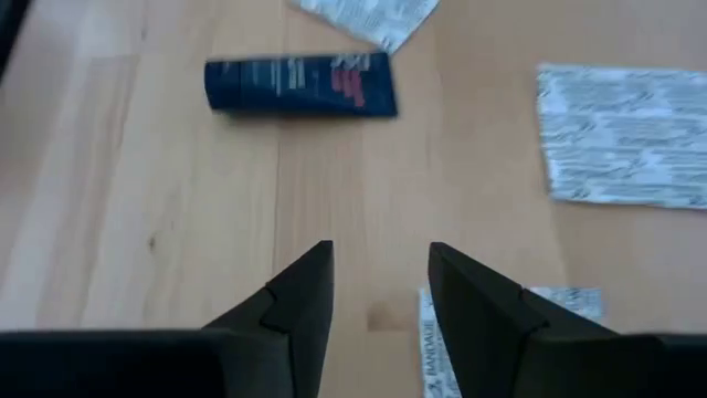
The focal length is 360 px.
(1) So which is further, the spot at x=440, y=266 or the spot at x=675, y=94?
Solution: spot at x=675, y=94
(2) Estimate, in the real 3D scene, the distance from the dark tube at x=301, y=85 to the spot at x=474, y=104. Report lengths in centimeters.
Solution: 9.7
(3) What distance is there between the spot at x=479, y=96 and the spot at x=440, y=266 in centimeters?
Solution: 14.1
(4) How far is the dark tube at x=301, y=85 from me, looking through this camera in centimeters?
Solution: 19.1
